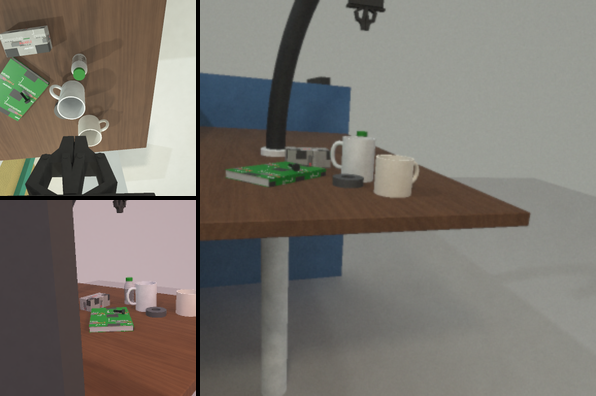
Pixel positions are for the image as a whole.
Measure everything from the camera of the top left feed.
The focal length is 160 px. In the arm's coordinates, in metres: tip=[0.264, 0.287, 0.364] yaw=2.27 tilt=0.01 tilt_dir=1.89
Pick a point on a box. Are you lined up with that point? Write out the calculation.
Box: pixel (26, 41)
Where the gripper would land: (78, 45)
Error right in the image ≈ -0.133 m
Error up in the image ≈ 0.023 m
Image right, in the arm's axes = (cos(yaw), sin(yaw)) = (cos(2.27), sin(2.27)) = (-0.644, 0.765)
Image up, in the arm's axes = (-sin(yaw), cos(yaw)) = (-0.765, -0.644)
Move = error right × image right + error up × image up = -0.133 × (-0.644, 0.765) + 0.023 × (-0.765, -0.644) = (0.068, -0.117) m
Target = tip + move = (0.264, 0.287) + (0.068, -0.117) = (0.332, 0.170) m
Length of the move = √(0.068² + (-0.117)²) = 0.135 m
Lined up (within 0.02 m)? 0.135 ≥ 0.02, so no
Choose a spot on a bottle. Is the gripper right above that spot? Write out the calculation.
Bottle: pixel (79, 66)
Where the gripper would land: (78, 45)
Error right in the image ≈ 0.002 m
Error up in the image ≈ -0.030 m
Image right, in the arm's axes = (cos(yaw), sin(yaw)) = (cos(2.27), sin(2.27)) = (-0.644, 0.765)
Image up, in the arm's axes = (-sin(yaw), cos(yaw)) = (-0.765, -0.644)
Move = error right × image right + error up × image up = 0.002 × (-0.644, 0.765) + (-0.030) × (-0.765, -0.644) = (0.022, 0.021) m
Target = tip + move = (0.264, 0.287) + (0.022, 0.021) = (0.286, 0.308) m
Length of the move = √(0.022² + 0.021²) = 0.030 m
Lined up (within 0.02 m)? 0.030 ≥ 0.02, so no
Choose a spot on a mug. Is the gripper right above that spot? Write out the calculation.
Mug: pixel (70, 104)
Where the gripper would land: (78, 45)
Error right in the image ≈ -0.034 m
Error up in the image ≈ -0.187 m
Image right, in the arm's axes = (cos(yaw), sin(yaw)) = (cos(2.27), sin(2.27)) = (-0.644, 0.765)
Image up, in the arm's axes = (-sin(yaw), cos(yaw)) = (-0.765, -0.644)
Move = error right × image right + error up × image up = -0.034 × (-0.644, 0.765) + (-0.187) × (-0.765, -0.644) = (0.165, 0.094) m
Target = tip + move = (0.264, 0.287) + (0.165, 0.094) = (0.429, 0.381) m
Length of the move = √(0.165² + 0.094²) = 0.190 m
Lined up (within 0.02 m)? 0.190 ≥ 0.02, so no
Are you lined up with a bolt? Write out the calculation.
Bolt: pixel (26, 100)
Where the gripper would land: (78, 45)
Error right in the image ≈ -0.175 m
Error up in the image ≈ -0.164 m
Image right, in the arm's axes = (cos(yaw), sin(yaw)) = (cos(2.27), sin(2.27)) = (-0.644, 0.765)
Image up, in the arm's axes = (-sin(yaw), cos(yaw)) = (-0.765, -0.644)
Move = error right × image right + error up × image up = -0.175 × (-0.644, 0.765) + (-0.164) × (-0.765, -0.644) = (0.238, -0.028) m
Target = tip + move = (0.264, 0.287) + (0.238, -0.028) = (0.502, 0.259) m
Length of the move = √(0.238² + (-0.028)²) = 0.240 m
Lined up (within 0.02 m)? 0.240 ≥ 0.02, so no
